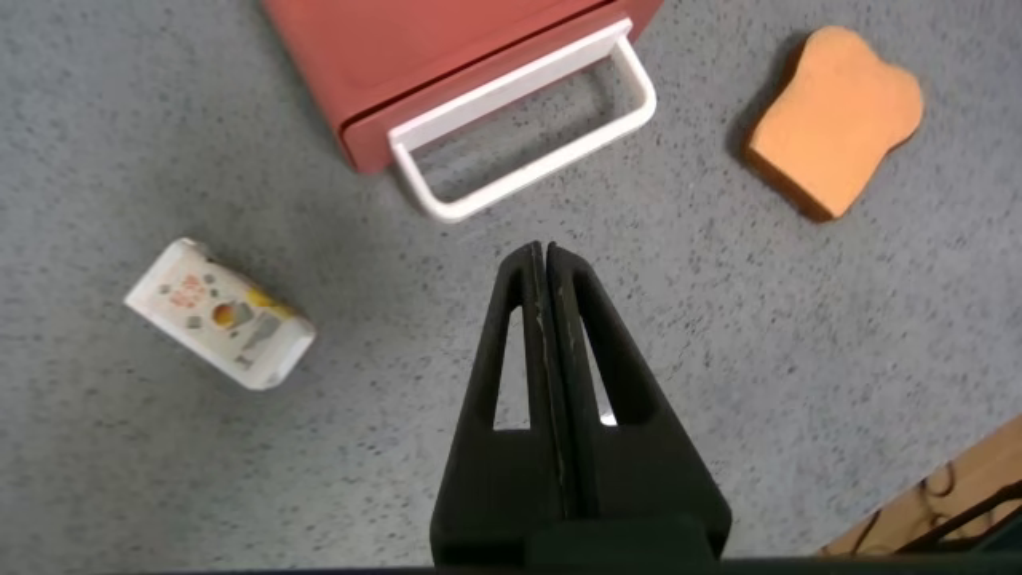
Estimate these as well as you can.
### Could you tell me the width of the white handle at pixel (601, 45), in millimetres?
56 millimetres

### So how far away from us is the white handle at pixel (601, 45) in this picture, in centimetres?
28.9 centimetres

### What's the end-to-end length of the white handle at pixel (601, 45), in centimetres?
14.8 centimetres

